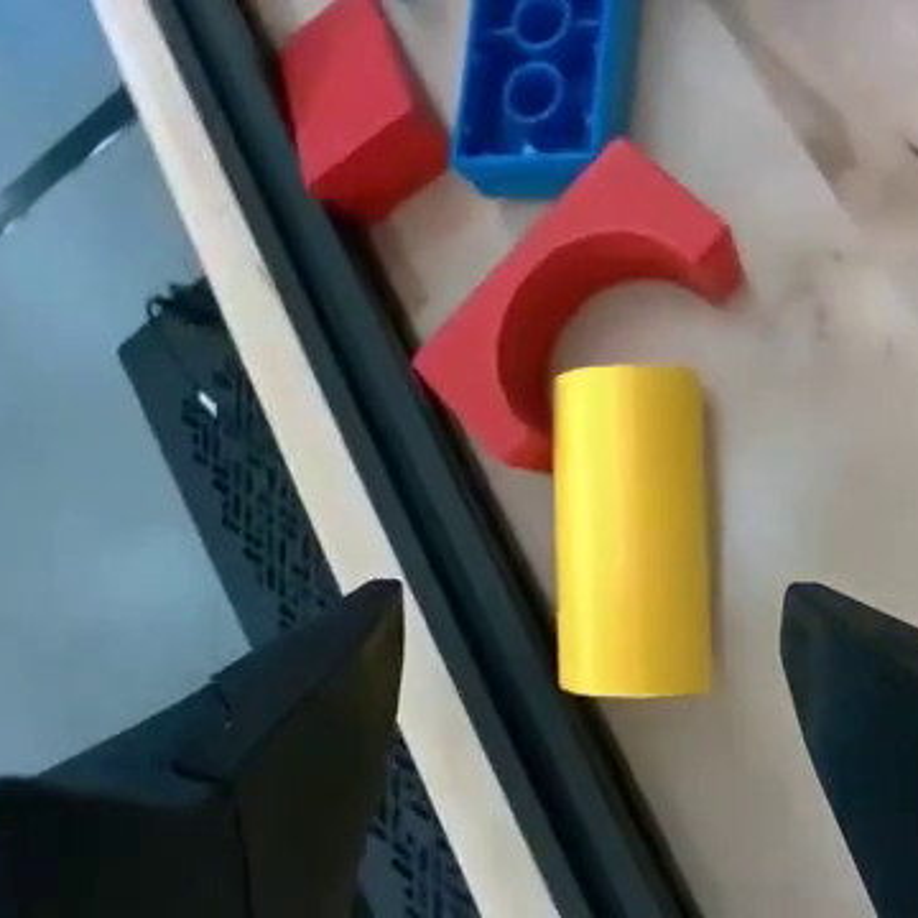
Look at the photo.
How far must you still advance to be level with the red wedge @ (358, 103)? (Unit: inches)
approx. 4.1 in
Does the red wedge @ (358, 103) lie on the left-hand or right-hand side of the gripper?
left
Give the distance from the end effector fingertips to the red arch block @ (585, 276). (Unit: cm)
approx. 8.5 cm
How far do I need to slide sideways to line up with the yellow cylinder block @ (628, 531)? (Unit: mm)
right by 10 mm
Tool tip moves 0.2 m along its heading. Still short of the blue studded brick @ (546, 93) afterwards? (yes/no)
no
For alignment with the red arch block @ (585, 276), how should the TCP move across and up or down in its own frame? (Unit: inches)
right by 0.2 in and up by 1.3 in
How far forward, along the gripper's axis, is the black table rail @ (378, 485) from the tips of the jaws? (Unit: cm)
approx. 7.0 cm
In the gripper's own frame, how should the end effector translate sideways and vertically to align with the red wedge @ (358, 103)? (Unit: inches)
left by 1.8 in and up by 2.7 in
